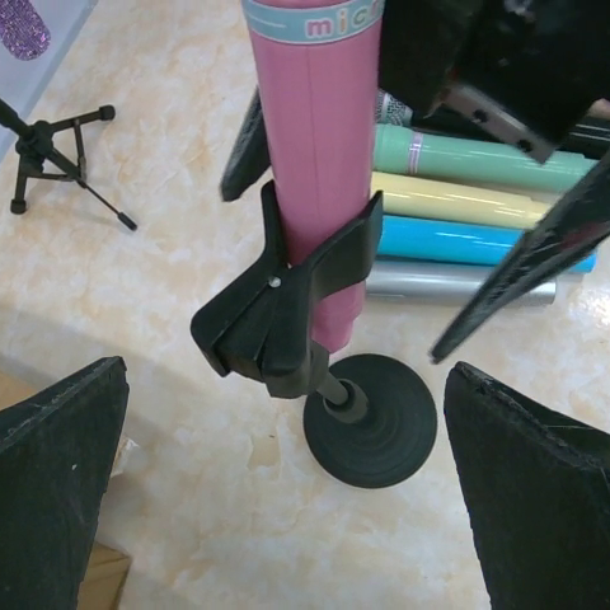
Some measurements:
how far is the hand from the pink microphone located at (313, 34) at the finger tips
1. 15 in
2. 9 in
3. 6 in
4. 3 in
4
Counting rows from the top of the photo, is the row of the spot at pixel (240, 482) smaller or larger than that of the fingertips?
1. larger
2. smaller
1
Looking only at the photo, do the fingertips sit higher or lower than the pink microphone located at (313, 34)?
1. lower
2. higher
1
